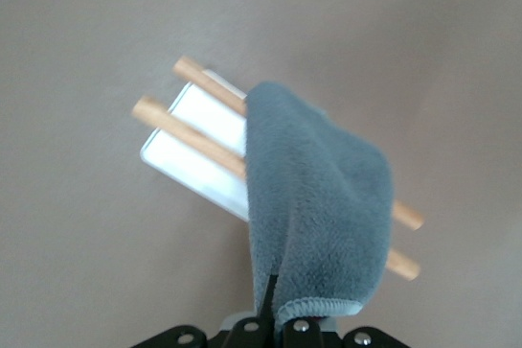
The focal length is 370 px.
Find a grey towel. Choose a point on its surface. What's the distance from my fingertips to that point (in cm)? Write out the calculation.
Where the fingertips would meet: pixel (285, 297), depth ≈ 16.4 cm
Grey towel: pixel (319, 181), depth ≈ 16.2 cm
Ahead = object depth - fingertip depth = 16.2 - 16.4 = -0.2 cm
Right of the fingertips ≈ 1.5 cm
Down from the fingertips ≈ -5.1 cm
Straight-line distance = √(ahead² + right² + down²) = √((-0.2)² + 1.5² + (-5.1)²) = 5.3 cm
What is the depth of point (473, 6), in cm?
46.5
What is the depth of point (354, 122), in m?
0.42
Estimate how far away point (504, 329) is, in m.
0.47
